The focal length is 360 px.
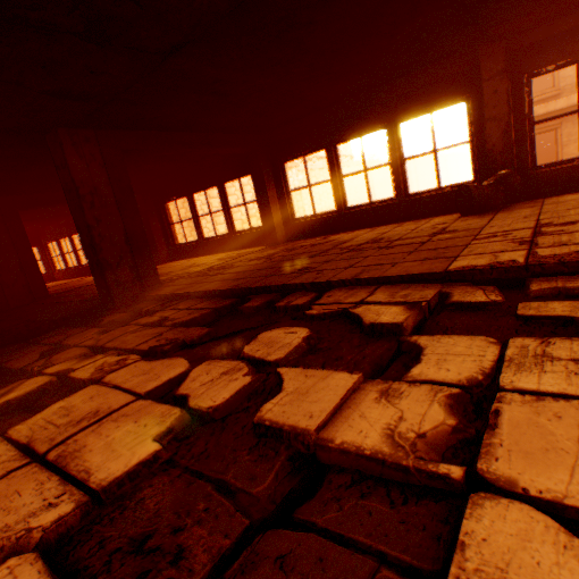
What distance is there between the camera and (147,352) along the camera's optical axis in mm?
3000

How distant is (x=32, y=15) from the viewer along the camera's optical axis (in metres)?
2.79

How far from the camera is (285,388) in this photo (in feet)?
5.85

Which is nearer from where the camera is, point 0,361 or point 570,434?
point 570,434

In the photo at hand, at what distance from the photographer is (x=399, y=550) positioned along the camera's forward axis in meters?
0.97

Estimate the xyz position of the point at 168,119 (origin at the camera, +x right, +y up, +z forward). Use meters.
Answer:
(-2.02, 2.80, 6.00)

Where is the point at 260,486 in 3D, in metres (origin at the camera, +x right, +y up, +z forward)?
(-0.11, -0.72, 1.29)

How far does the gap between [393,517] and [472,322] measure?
158 cm

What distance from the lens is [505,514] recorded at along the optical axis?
0.95 meters

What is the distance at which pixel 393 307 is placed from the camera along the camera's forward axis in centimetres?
257

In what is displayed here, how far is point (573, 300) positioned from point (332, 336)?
1.42 meters

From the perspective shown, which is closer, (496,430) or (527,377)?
(496,430)

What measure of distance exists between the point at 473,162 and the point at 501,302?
551 centimetres

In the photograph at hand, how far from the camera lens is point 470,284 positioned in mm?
2946

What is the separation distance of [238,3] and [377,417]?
373 centimetres

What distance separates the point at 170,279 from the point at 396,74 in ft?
18.4

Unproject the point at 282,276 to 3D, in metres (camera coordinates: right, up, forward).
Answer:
(-0.11, 0.15, 4.58)

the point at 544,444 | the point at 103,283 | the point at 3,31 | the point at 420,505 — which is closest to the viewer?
the point at 420,505

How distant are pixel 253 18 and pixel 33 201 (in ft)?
27.3

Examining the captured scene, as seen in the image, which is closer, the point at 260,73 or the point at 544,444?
the point at 544,444

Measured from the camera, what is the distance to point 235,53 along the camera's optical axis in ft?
14.1

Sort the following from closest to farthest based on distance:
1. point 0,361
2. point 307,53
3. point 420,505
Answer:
1. point 420,505
2. point 0,361
3. point 307,53

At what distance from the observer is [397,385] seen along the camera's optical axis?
1678 mm
